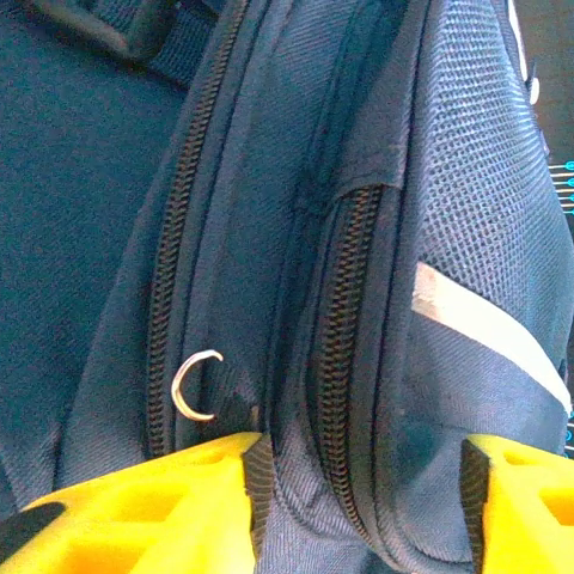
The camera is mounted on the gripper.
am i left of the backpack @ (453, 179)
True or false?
true
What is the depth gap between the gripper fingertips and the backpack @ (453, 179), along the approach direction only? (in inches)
approx. 1in
